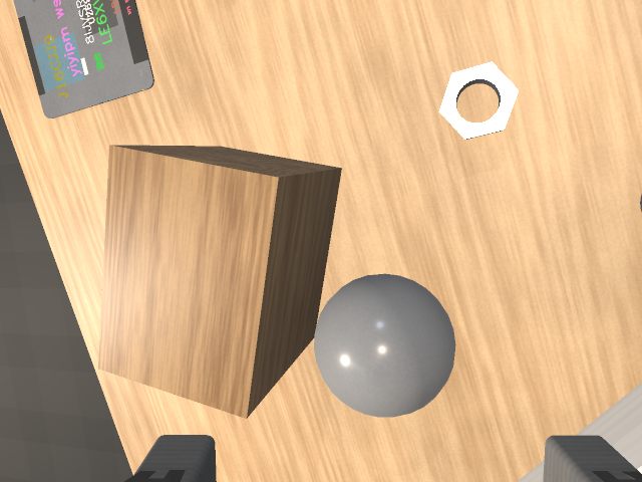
In a straight line, how far is the block at <212, 268> from the fingertips, in millimeters? Format: JSON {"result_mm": 60}
How far am I from the ball, measured at the fingertips, in millimeters? Format: JSON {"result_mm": 41}
What's the left-right and up-down distance between where the gripper is pointing and the nut, in millimeters? Format: JSON Use signs: + is left and down. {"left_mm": -33, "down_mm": -82}
